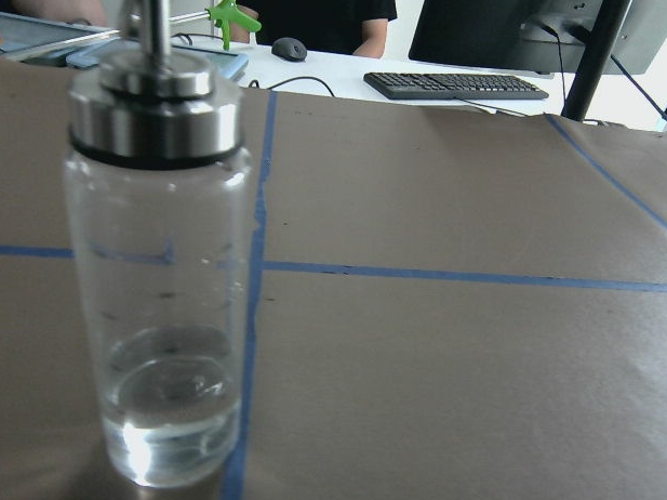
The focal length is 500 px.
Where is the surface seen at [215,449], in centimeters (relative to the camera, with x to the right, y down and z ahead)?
(-5.2, 8.8, 22.1)

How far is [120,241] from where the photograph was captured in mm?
155

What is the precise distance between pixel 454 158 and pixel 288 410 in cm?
40.0

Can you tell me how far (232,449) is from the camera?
23.6cm

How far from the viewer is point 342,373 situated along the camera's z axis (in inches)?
11.21

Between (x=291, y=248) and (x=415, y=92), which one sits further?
(x=415, y=92)

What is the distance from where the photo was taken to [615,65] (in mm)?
847

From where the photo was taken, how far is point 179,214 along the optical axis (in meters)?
0.153

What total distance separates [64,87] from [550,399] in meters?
0.607

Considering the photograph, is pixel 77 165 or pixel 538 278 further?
pixel 538 278

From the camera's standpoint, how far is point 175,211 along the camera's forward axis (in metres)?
0.152

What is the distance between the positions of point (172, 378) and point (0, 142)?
0.397 m

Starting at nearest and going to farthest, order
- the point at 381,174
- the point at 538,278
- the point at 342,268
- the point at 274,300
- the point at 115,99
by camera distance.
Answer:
the point at 115,99
the point at 274,300
the point at 342,268
the point at 538,278
the point at 381,174

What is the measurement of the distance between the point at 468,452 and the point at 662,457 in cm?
10.9

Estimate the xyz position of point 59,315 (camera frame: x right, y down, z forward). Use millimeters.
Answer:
(-160, 38, 293)

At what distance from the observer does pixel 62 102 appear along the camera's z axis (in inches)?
21.82

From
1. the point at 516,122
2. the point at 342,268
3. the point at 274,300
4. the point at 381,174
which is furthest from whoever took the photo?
the point at 516,122

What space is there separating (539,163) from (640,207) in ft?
0.387

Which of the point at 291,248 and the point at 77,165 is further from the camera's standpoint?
the point at 291,248

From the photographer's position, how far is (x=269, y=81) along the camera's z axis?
1043mm

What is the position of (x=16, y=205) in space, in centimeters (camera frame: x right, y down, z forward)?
(-24.1, -3.4, 38.0)

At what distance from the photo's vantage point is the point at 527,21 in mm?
792

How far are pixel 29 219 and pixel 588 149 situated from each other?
2.099 feet
